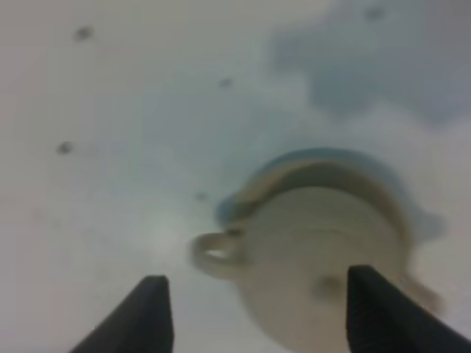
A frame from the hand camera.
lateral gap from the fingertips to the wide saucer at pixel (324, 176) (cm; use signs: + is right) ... 4.8
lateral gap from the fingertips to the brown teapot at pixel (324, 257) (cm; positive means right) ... 4.5
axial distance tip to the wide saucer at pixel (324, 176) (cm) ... 14.0
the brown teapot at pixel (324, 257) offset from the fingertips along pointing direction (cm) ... 11.1
